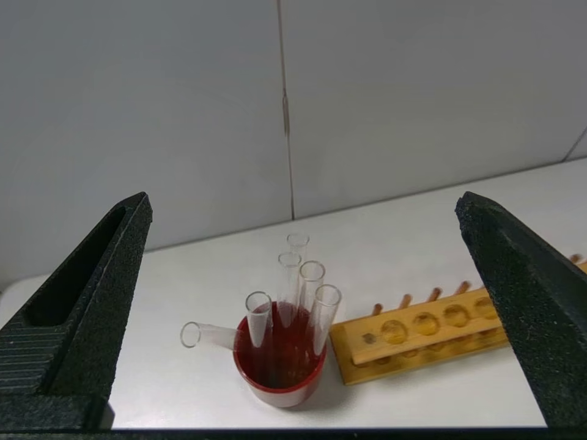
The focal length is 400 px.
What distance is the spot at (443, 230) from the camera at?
It's 51.8 centimetres away.
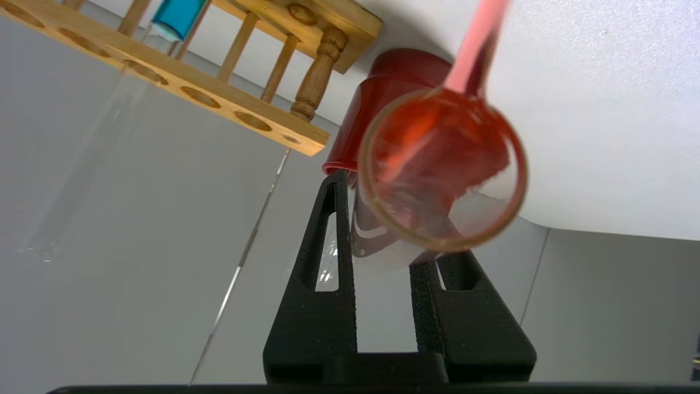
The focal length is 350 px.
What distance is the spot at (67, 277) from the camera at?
It's 34.3 centimetres away.
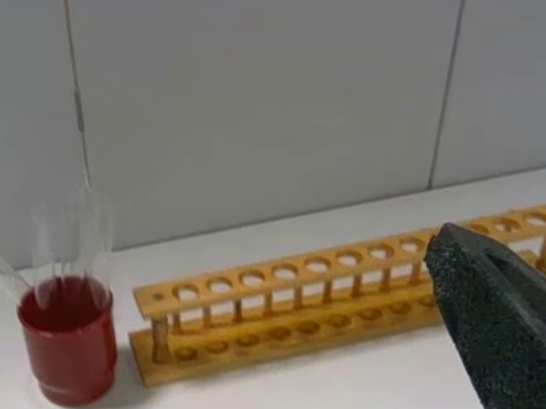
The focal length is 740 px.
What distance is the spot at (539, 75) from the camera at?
It's 89.9 centimetres away.
